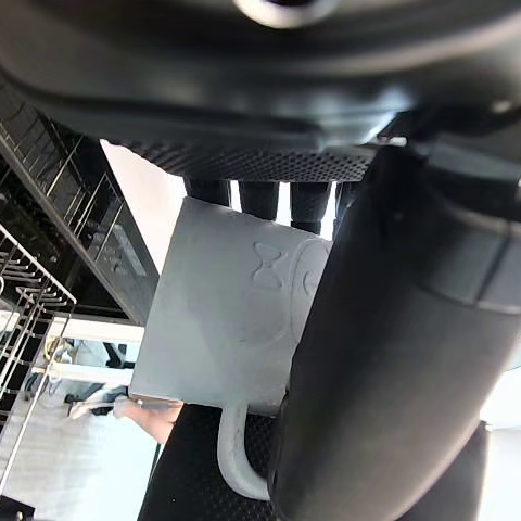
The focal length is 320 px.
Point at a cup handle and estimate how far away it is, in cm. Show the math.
Pixel: (239, 472)
Edges: (225, 405), (248, 497)
Apparent span = sqrt((248 - 225)^2 + (497 - 405)^2) = 95 px
Actual span ≈ 2.7 cm
Depth = focal length * actual span / apparent span = 320 * 2.7 / 95 = 9.1 cm
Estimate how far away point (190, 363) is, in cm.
10.0
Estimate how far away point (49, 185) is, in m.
0.329
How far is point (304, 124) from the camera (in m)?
0.047
